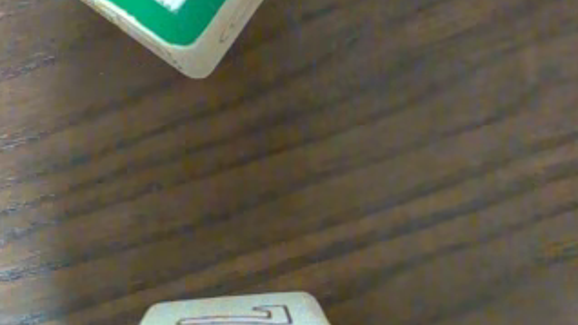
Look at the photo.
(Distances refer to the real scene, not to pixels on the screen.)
**How far are the point at (488,22) and the point at (117,106) from each other? Round it.**
7cm

**Find the real distance, not the image one, between the point at (311,291) and the point at (498,124). Round it.**
4cm

**How far apart are the point at (206,82) and the point at (169,251) in real space, point to point? Round it.**
3cm

**Depth reading at the point at (311,291)? Round it.**
10cm

**Give me the range from the camera to the point at (117,106). Round it.**
10cm

**What's the depth of the point at (206,82) in this frame? Round it.**
10cm

